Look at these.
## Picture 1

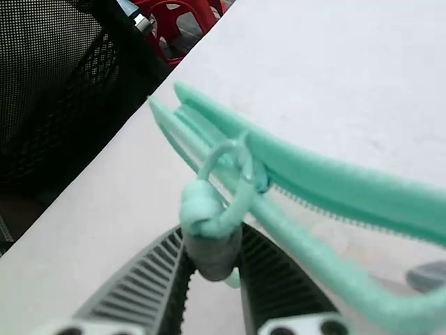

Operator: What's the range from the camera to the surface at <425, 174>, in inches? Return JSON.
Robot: {"estimate_in": 10.9}
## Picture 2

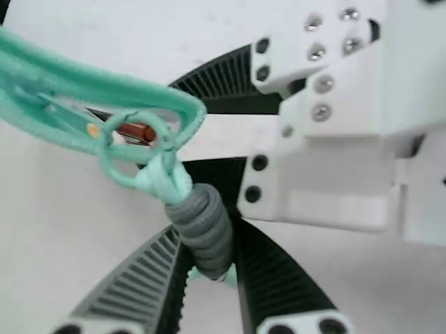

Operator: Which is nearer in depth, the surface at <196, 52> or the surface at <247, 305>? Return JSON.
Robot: {"estimate": "surface at <247, 305>"}
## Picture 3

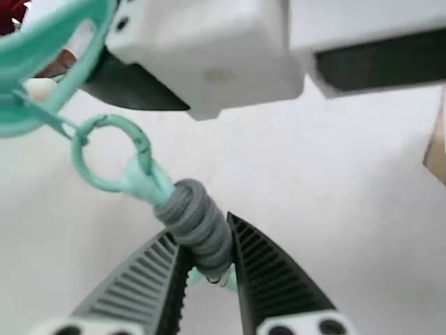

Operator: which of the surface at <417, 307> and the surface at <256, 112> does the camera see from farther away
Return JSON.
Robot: {"estimate": "surface at <256, 112>"}
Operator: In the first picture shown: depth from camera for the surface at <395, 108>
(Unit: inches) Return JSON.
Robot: {"estimate_in": 12.2}
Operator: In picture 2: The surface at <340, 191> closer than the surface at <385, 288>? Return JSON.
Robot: {"estimate": true}
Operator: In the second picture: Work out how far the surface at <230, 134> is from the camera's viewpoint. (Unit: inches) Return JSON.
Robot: {"estimate_in": 11.8}
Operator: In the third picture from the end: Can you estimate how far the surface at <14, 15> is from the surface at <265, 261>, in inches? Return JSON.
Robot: {"estimate_in": 25.7}
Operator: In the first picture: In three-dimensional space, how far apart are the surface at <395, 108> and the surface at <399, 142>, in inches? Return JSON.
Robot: {"estimate_in": 1.5}
